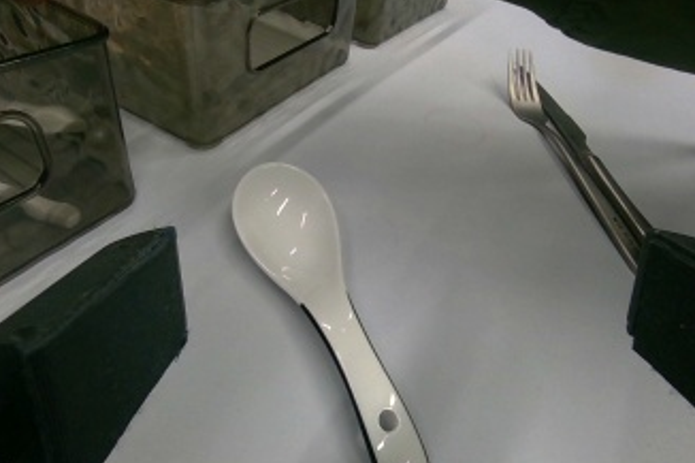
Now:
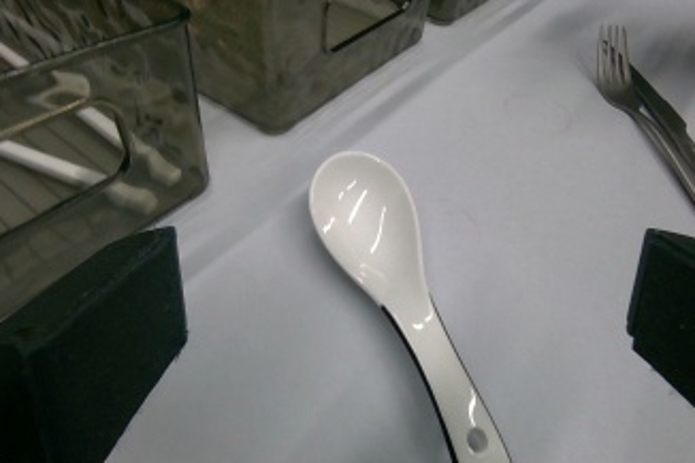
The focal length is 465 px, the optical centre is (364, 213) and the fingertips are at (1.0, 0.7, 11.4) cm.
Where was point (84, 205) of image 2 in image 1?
out of view
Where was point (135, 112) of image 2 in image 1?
[54, 126]
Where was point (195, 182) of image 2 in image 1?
[120, 195]
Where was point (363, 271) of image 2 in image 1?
[285, 273]
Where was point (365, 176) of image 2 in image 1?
[286, 185]
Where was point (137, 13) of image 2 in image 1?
[56, 32]
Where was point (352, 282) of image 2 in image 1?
[274, 284]
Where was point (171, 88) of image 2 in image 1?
[92, 104]
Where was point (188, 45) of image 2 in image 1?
[108, 62]
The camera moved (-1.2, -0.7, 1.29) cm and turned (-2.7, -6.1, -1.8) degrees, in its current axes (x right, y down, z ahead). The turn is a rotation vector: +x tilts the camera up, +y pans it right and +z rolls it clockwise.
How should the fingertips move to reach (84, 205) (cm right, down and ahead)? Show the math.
Match in image 1: out of view, so can't triangulate
Depth by eye ~ 15.7 cm
Right of the camera = (x - centre x) * depth / focal length = (84 - 364) * 15.7 / 465 = -9.5 cm
Down from the camera = (y - centre y) * depth / focal length = (205 - 213) * 15.7 / 465 = -0.3 cm
From the fingertips = (right, down, depth) - fingertips = (-9.5, -0.3, 15.7) - (1.0, 0.7, 11.4) = (-10.5, -1.0, 4.3) cm
Between the fingers? no
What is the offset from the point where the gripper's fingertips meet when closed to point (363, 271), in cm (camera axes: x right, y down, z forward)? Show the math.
Match in image 1: (285, 273)
Lens distortion: small
Without the rotation = (285, 273) rotated by (2.7, 6.1, 1.8) degrees = (334, 249)
Shift in x = 334 - 363 = -29 px
Pixels from centre = 334 - 364 = -30 px
Depth = (focal length * move right - pixels from centre * move ahead) / shift = (465 * (-1.2) - (-30) * 1.29) / (-29) = (-558 - (-38.7)) / (-29) = -519.3 / (-29) = 17.9 cm
Right of the camera = (x - centre x) * depth / focal length = (363 - 364) * 17.9 / 465 = 0.0 cm
Down from the camera = (y - centre y) * depth / focal length = (271 - 213) * 17.9 / 465 = 2.2 cm
From the fingertips = (right, down, depth) - fingertips = (0.0, 2.2, 17.9) - (1.0, 0.7, 11.4) = (-1.0, 1.5, 6.5) cm
Between the fingers? no
